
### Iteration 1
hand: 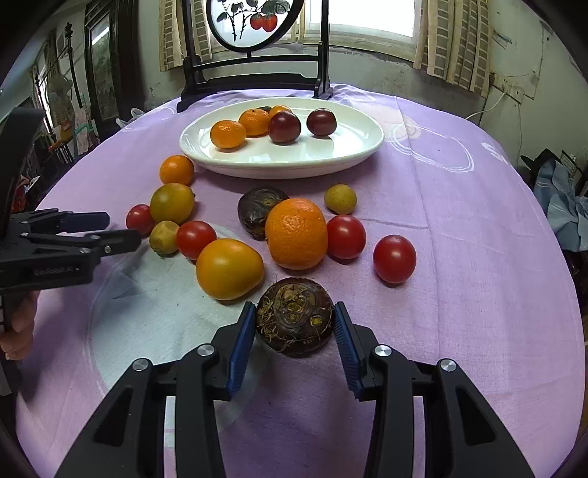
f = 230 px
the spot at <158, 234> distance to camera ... 148 mm
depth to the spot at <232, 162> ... 172 mm
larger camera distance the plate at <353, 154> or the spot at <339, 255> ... The plate at <353, 154>

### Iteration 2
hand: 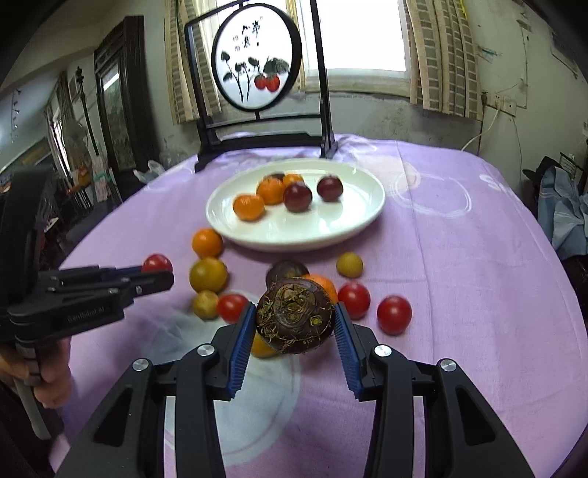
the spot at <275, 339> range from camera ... 104 mm

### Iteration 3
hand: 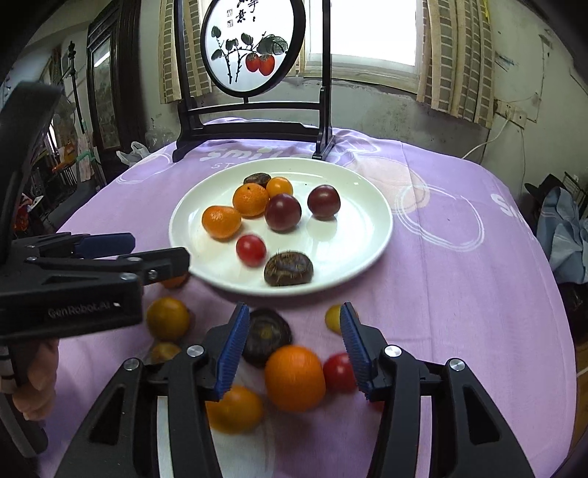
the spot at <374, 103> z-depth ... 796 mm
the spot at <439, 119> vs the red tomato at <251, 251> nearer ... The red tomato at <251, 251>
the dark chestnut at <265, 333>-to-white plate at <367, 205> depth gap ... 113 mm
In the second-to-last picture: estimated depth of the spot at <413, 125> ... 842 mm
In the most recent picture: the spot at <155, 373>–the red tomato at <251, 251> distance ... 145 mm
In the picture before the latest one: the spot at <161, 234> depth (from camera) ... 328 mm
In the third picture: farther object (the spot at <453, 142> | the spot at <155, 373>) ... The spot at <453, 142>
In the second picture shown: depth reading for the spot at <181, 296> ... 228 mm
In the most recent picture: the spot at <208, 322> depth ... 181 mm
